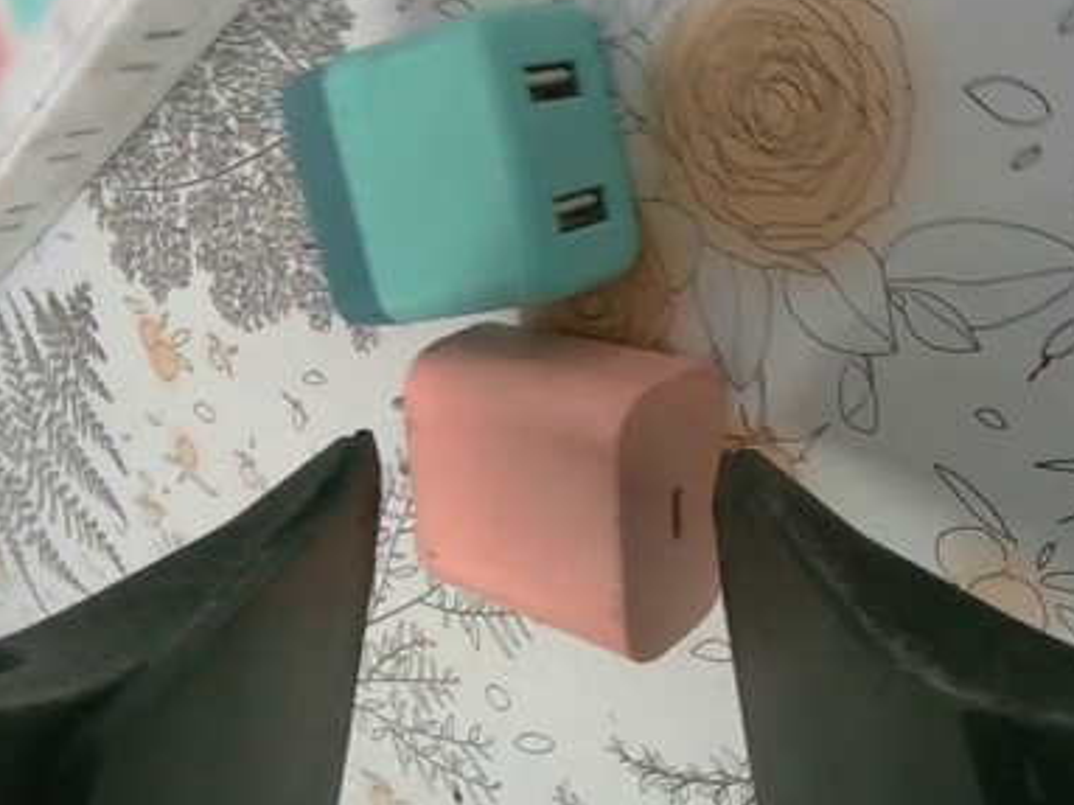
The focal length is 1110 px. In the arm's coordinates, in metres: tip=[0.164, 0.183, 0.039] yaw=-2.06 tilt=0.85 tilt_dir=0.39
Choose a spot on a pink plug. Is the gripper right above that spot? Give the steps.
Pink plug: at (562, 450)
Where the gripper would land: (555, 468)
Offset right in the image ≈ 0.001 m
Offset up in the image ≈ 0.003 m
Image right, in the arm's axes = (cos(yaw), sin(yaw)) = (cos(-2.06), sin(-2.06)) = (-0.470, -0.883)
Image up, in the arm's axes = (-sin(yaw), cos(yaw)) = (0.883, -0.470)
Move = offset right × image right + offset up × image up = 0.001 × (-0.470, -0.883) + 0.003 × (0.883, -0.470) = (0.002, -0.002) m
New position = tip + move = (0.164, 0.183) + (0.002, -0.002) = (0.166, 0.181) m
Length of the move = √(0.002² + (-0.002)²) = 0.003 m
Lined up (within 0.02 m)? 0.003 < 0.02, so yes
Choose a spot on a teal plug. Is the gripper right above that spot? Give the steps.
Teal plug: at (455, 147)
Where the gripper would land: (555, 468)
Offset right in the image ≈ -0.020 m
Offset up in the image ≈ 0.042 m
Image right, in the arm's axes = (cos(yaw), sin(yaw)) = (cos(-2.06), sin(-2.06)) = (-0.470, -0.883)
Image up, in the arm's axes = (-sin(yaw), cos(yaw)) = (0.883, -0.470)
Move = offset right × image right + offset up × image up = -0.020 × (-0.470, -0.883) + 0.042 × (0.883, -0.470) = (0.046, -0.002) m
New position = tip + move = (0.164, 0.183) + (0.046, -0.002) = (0.210, 0.181) m
Length of the move = √(0.046² + (-0.002)²) = 0.046 m
Lined up (within 0.02 m)? 0.046 ≥ 0.02, so no
